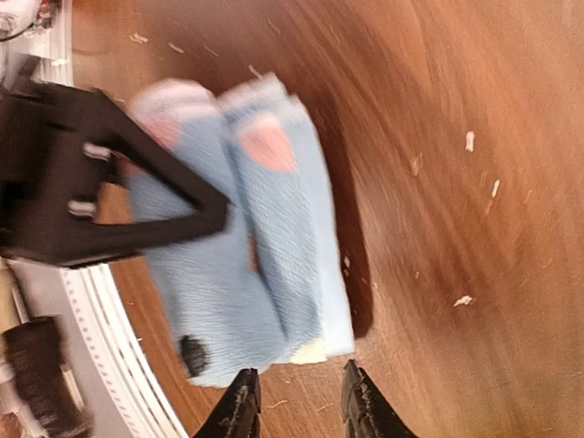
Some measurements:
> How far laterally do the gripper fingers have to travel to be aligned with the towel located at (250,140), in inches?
0.8 in left
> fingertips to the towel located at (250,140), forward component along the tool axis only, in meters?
0.067 m
